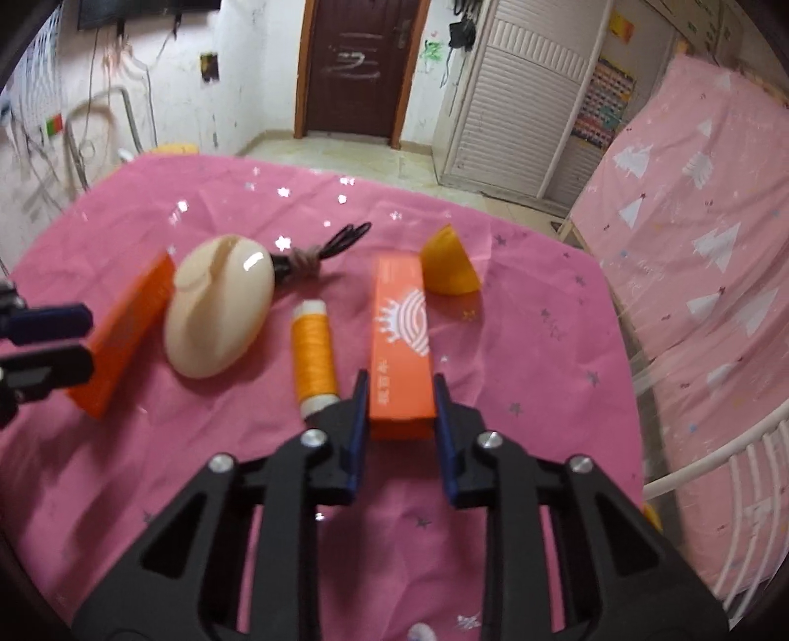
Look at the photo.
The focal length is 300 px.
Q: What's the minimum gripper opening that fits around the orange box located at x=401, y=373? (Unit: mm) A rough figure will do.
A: 22 mm.
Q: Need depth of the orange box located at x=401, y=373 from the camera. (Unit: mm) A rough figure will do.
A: 112 mm.
